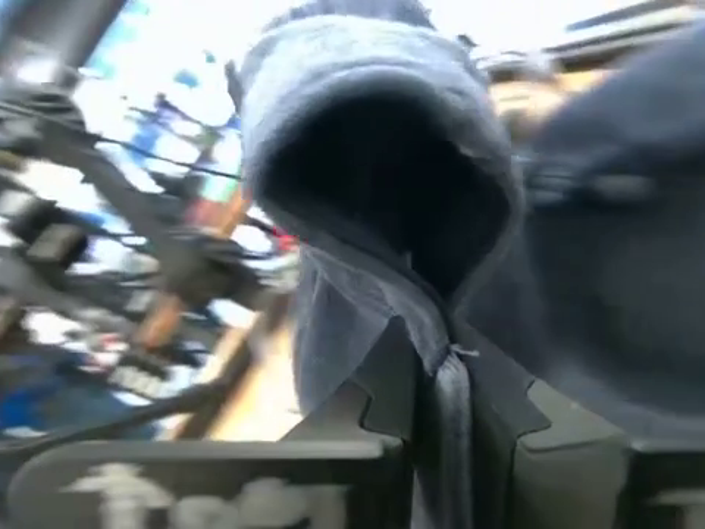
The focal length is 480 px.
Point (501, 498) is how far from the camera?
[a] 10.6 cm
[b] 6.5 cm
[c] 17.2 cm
[b]
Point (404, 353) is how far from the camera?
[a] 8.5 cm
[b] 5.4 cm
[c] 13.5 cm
[a]
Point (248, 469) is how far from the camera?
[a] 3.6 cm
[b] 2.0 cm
[a]
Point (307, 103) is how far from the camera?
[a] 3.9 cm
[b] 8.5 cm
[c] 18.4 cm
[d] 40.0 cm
[b]
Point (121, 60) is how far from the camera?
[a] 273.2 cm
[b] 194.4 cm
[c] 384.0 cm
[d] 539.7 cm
[a]
